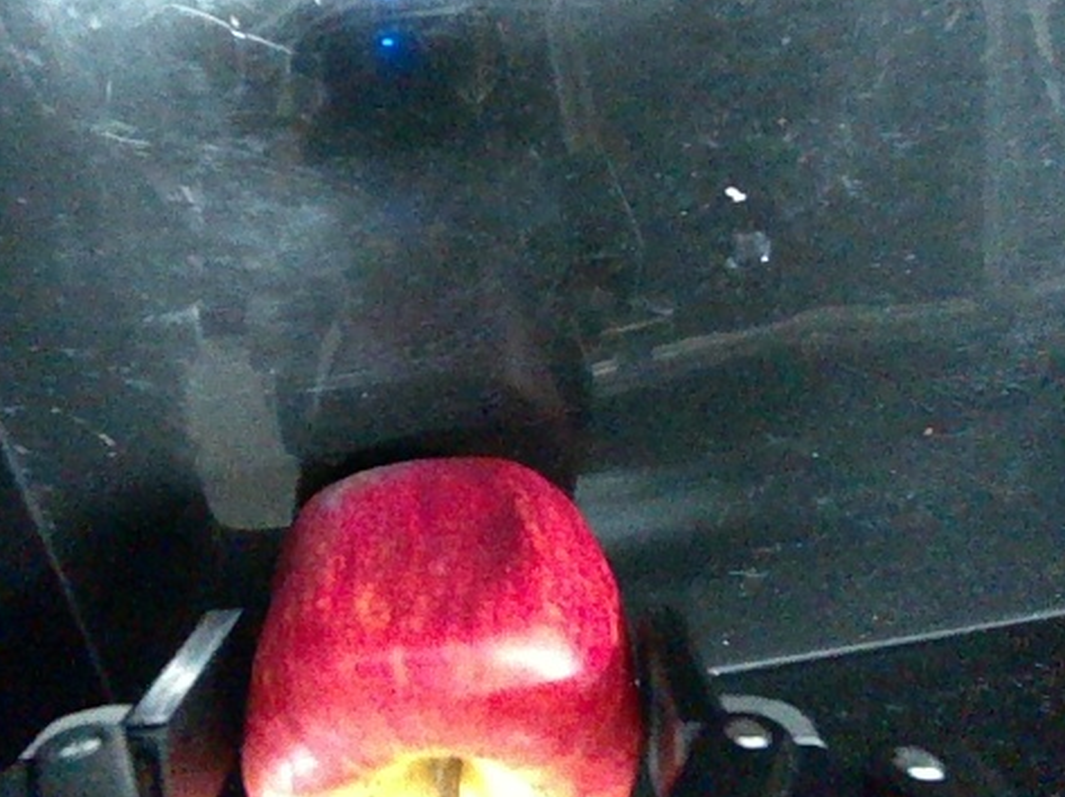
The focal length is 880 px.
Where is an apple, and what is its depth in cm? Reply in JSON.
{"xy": [444, 687], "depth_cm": 12.0}
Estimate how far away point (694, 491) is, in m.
0.192
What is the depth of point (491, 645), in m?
0.123
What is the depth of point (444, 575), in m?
0.132
